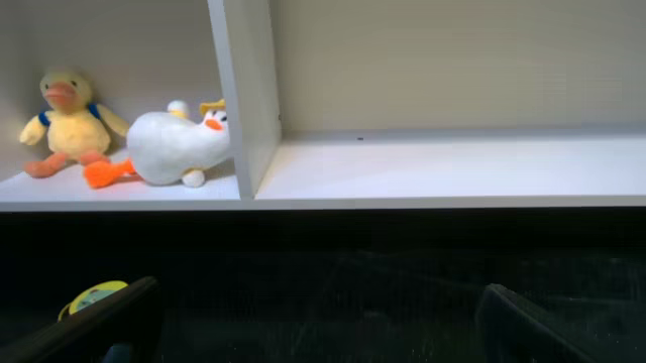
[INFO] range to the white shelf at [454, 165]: 14.4 in
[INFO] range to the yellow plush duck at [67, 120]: 15.6 in
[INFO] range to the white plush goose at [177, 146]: 12.6 in
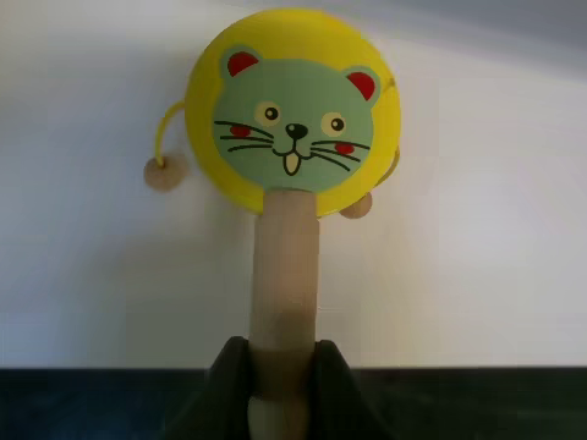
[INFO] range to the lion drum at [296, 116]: 3.4 in
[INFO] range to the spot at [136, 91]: 5.7 in
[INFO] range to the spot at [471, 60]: 7.8 in
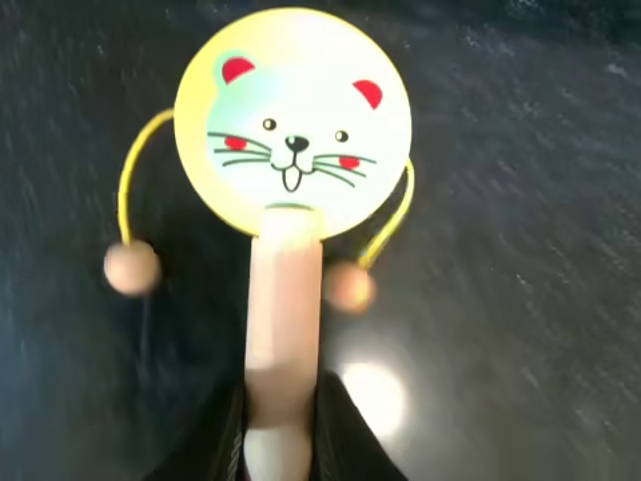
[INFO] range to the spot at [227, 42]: 3.2 in
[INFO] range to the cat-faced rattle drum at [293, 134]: 3.3 in
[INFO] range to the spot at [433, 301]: 4.6 in
